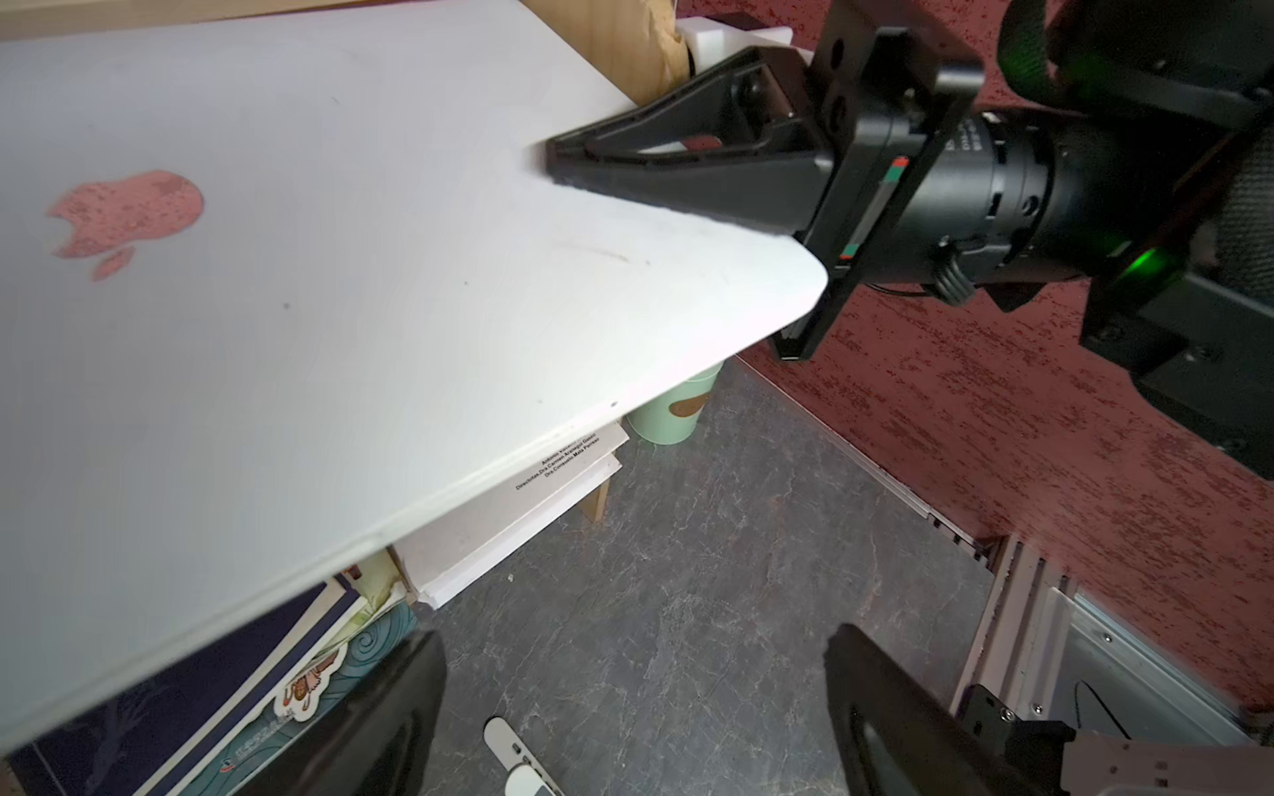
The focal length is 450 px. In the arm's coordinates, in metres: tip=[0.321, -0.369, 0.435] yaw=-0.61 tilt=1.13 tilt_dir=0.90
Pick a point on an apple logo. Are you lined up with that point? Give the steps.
Apple logo: pixel (123, 221)
Where the gripper would land if it went straight down: (574, 738)
Gap right in the picture ~ -0.141 m
Gap up in the picture ~ 0.090 m
Picture right, in the arm's axes = (cos(yaw), sin(yaw)) = (cos(-0.61), sin(-0.61)) = (0.820, -0.573)
Picture up, in the arm's axes = (-sin(yaw), cos(yaw)) = (0.573, 0.820)
Move = gap right * picture right + gap up * picture up = -0.141 * (0.820, -0.573) + 0.090 * (0.573, 0.820) = (-0.064, 0.155) m
New position = tip + move = (0.321, -0.369) + (-0.064, 0.155) = (0.257, -0.214) m
Distance to move = sqrt((-0.064)**2 + 0.155**2) = 0.168 m
Lined up (within 0.02 m)? 0.168 >= 0.02, so no
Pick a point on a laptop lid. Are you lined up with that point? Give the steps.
Laptop lid: pixel (344, 330)
Where the gripper would land if it went straight down: (574, 738)
Gap right in the picture ~ -0.075 m
Gap up in the picture ~ 0.062 m
Picture right, in the arm's axes = (cos(yaw), sin(yaw)) = (cos(-0.61), sin(-0.61)) = (0.820, -0.573)
Picture up, in the arm's axes = (-sin(yaw), cos(yaw)) = (0.573, 0.820)
Move = gap right * picture right + gap up * picture up = -0.075 * (0.820, -0.573) + 0.062 * (0.573, 0.820) = (-0.026, 0.094) m
New position = tip + move = (0.321, -0.369) + (-0.026, 0.094) = (0.295, -0.275) m
Distance to move = sqrt((-0.026)**2 + 0.094**2) = 0.098 m
Lined up (within 0.02 m)? 0.098 >= 0.02, so no
